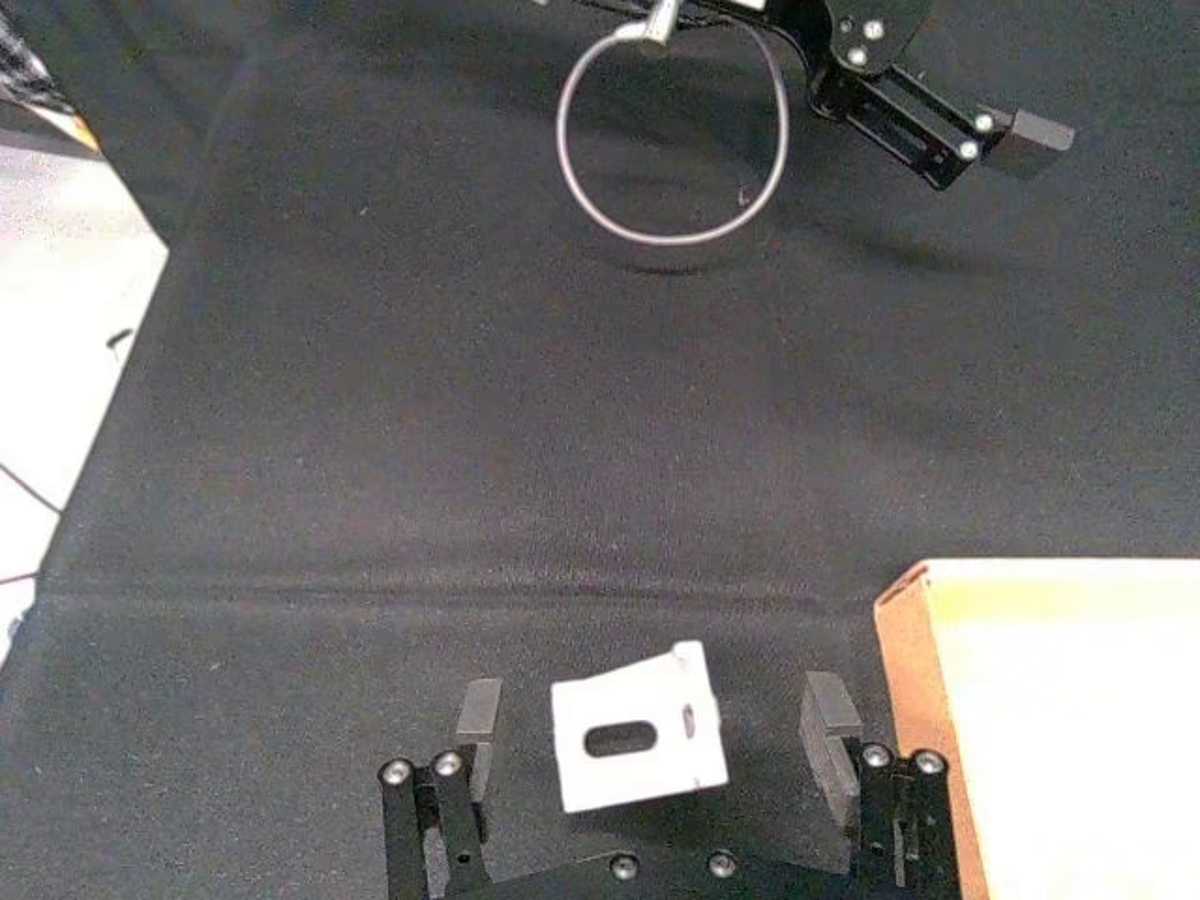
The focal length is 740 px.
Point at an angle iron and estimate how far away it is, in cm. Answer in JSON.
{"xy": [638, 750], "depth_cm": 21.4}
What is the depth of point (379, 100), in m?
0.339
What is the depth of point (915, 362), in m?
0.291
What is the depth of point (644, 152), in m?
0.335
